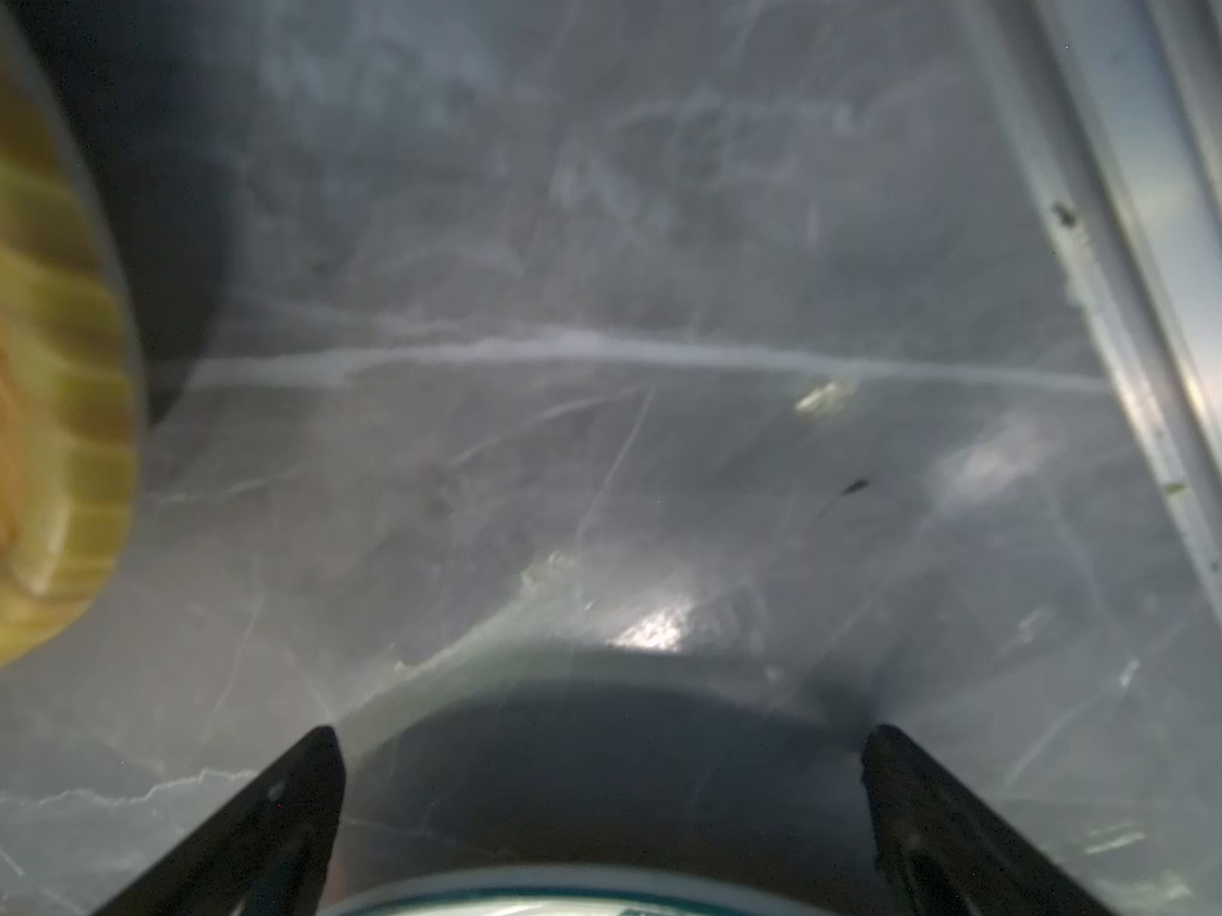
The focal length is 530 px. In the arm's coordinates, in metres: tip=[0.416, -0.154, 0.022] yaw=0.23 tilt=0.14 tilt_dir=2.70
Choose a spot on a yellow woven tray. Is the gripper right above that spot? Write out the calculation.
Yellow woven tray: at (34, 446)
Where the gripper would land: (611, 717)
Gap right in the image ≈ -0.068 m
Gap up in the image ≈ 0.059 m
Image right, in the arm's axes = (cos(yaw), sin(yaw)) = (cos(0.23), sin(0.23)) = (0.974, 0.228)
Image up, in the arm's axes = (-sin(yaw), cos(yaw)) = (-0.228, 0.974)
Move = gap right * image right + gap up * image up = -0.068 * (0.974, 0.228) + 0.059 * (-0.228, 0.974) = (-0.080, 0.042) m
Goal = tip + move = (0.416, -0.154) + (-0.080, 0.042) = (0.336, -0.112) m
Distance to move = sqrt((-0.080)^2 + 0.042^2) = 0.090 m
Lined up (within 0.02 m)? 0.090 >= 0.02, so no
